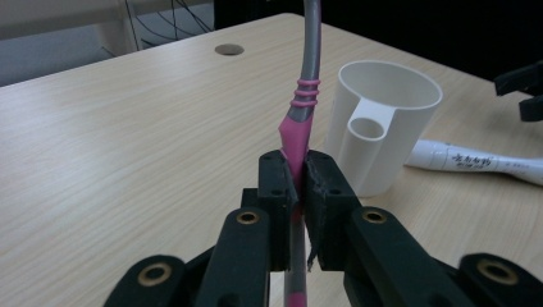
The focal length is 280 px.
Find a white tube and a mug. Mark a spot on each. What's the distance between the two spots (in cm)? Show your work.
White tube: pixel (436, 156), depth: about 26.3 cm
Mug: pixel (387, 97), depth: about 24.5 cm
Difference across the image: about 7.5 cm
Depth difference = 26.3 - 24.5 = 1.8 cm
Total distance = sqrt(difference across the image^2 + depth difference^2) = sqrt(7.5^2 + 1.8^2) = 7.7 cm
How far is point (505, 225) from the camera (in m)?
0.24
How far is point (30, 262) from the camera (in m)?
0.19
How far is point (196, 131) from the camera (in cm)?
30.0
